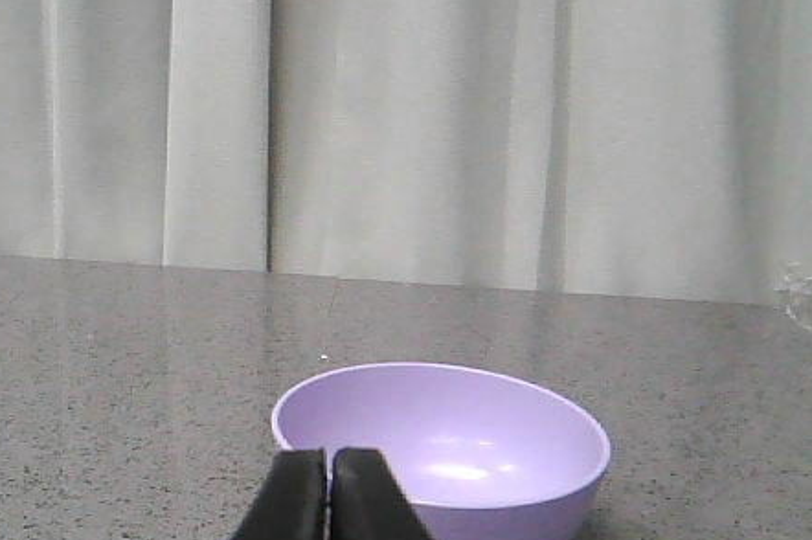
Query: How much more forward travel do the fingers need to be level with the bowl? No need to be exact. Spell it out.
Result: twenty-six centimetres
Query: Does the bowl lie left or right of the jaws?
Result: right
